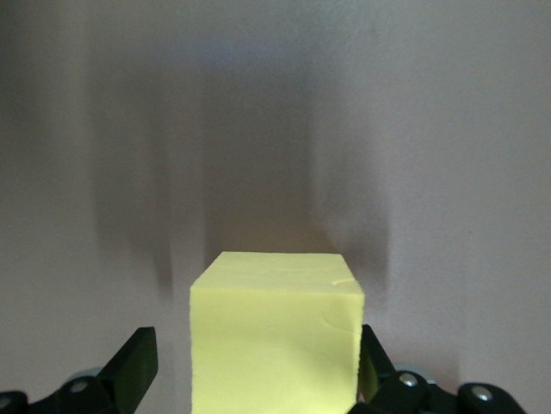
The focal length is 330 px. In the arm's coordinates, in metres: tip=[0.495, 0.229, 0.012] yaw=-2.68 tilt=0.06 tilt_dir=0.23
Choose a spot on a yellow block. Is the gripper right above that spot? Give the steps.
Yellow block: at (275, 332)
Going straight down, the gripper lands at: (255, 329)
Error right in the image ≈ 0.012 m
Error up in the image ≈ 0.021 m
Image right, in the arm's axes = (cos(yaw), sin(yaw)) = (cos(-2.68), sin(-2.68)) = (-0.895, -0.445)
Image up, in the arm's axes = (-sin(yaw), cos(yaw)) = (0.445, -0.895)
Move = error right × image right + error up × image up = 0.012 × (-0.895, -0.445) + 0.021 × (0.445, -0.895) = (-0.001, -0.024) m
New position = tip + move = (0.495, 0.229) + (-0.001, -0.024) = (0.494, 0.205) m
Length of the move = √((-0.001)² + (-0.024)²) = 0.024 m
Lined up (within 0.02 m)? 0.024 ≥ 0.02, so no
